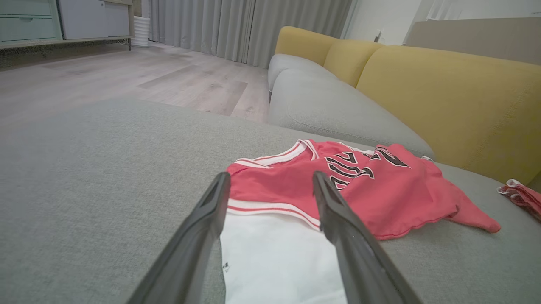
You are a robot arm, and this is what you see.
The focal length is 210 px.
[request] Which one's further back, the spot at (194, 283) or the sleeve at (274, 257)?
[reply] The sleeve at (274, 257)
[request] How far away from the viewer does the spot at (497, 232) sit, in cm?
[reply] 28 cm
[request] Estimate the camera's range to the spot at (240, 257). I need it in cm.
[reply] 17 cm
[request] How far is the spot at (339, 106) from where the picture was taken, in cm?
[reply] 77 cm
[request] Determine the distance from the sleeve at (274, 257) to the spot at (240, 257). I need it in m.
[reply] 0.03 m
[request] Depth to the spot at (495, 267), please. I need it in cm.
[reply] 22 cm
